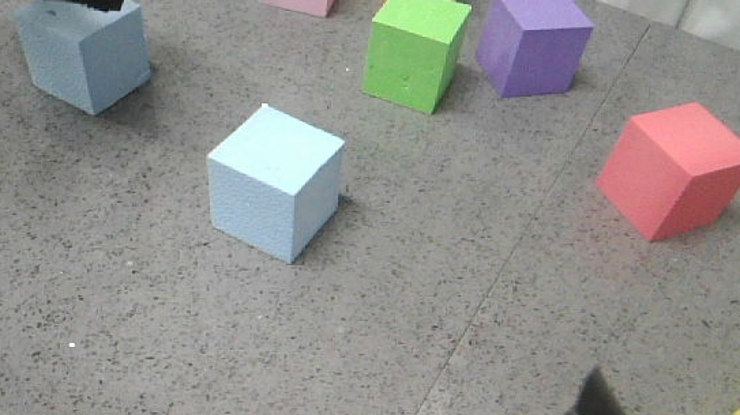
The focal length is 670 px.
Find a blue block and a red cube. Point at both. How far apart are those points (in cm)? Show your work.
Blue block: at (85, 53), depth ~ 45.2 cm
Red cube: at (679, 165), depth ~ 42.2 cm
Difference across the image ~ 38.9 cm
Depth difference = 45.2 - 42.2 = 3.0 cm
Straight-line distance = sqrt(difference across the image**2 + depth difference**2) = sqrt(38.9**2 + 3.0**2) = 39.0 cm
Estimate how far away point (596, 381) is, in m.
0.114
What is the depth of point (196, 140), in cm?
48.2
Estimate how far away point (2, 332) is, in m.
0.366
